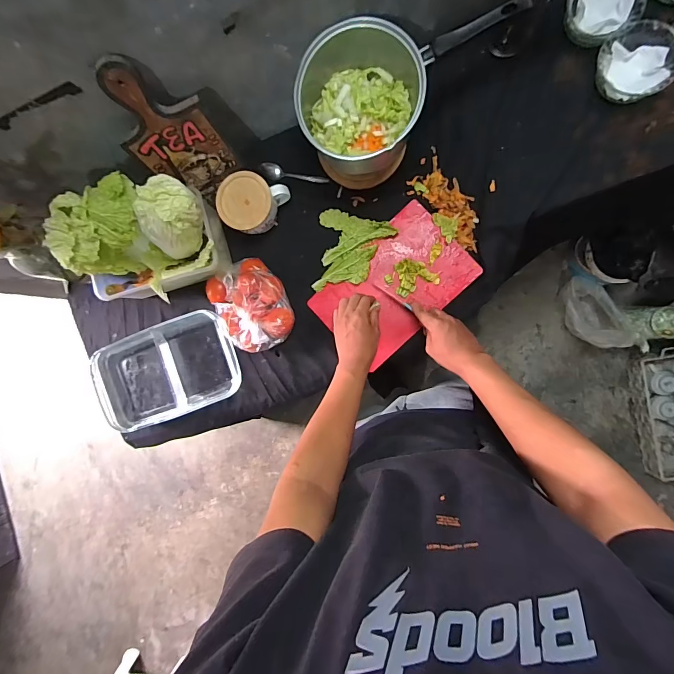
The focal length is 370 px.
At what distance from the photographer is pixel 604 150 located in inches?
23.03

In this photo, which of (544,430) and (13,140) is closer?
(544,430)

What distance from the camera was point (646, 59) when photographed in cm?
56.3

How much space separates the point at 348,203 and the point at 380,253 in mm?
117

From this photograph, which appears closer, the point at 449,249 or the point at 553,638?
the point at 553,638

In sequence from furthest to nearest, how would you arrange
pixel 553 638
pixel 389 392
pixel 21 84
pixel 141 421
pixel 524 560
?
pixel 389 392, pixel 141 421, pixel 21 84, pixel 524 560, pixel 553 638

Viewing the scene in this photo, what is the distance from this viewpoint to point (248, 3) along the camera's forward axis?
1.506 feet

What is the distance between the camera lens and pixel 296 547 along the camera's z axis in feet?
1.03

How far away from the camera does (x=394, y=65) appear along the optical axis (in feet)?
1.98

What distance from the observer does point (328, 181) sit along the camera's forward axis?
69.4cm

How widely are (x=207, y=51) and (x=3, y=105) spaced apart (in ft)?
0.90

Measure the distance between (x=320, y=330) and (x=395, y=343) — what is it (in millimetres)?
143

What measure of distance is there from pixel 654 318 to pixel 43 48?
1.51 m

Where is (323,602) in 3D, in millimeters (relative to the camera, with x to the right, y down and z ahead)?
(-9, 183, 251)

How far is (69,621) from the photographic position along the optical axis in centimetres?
157.1

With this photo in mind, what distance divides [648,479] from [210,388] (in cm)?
153.5

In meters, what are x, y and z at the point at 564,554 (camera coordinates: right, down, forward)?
(0.159, 0.152, 0.256)

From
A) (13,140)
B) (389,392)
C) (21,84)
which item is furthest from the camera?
(389,392)

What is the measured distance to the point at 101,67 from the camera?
45.1 cm

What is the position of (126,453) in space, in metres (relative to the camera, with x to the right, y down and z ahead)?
(-0.907, 0.503, 1.575)

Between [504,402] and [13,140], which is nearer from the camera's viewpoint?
[504,402]

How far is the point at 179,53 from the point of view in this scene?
50.4 centimetres

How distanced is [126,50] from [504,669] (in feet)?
2.33
